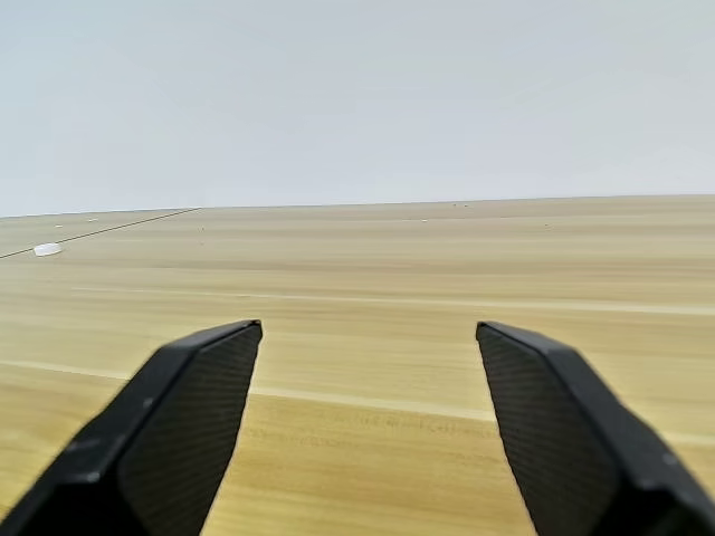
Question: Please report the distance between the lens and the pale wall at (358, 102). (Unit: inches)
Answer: It's about 20.4 inches away.

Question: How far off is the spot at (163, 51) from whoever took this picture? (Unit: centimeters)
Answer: Estimated at 53.6 centimeters.

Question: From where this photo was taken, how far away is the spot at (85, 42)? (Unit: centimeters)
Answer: That's 55.1 centimeters.

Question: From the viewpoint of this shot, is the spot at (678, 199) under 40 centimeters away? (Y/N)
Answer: N

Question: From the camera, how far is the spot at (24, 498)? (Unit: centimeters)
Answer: Around 4.2 centimeters.

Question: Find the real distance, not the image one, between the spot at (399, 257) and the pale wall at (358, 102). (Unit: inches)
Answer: About 11.7 inches.

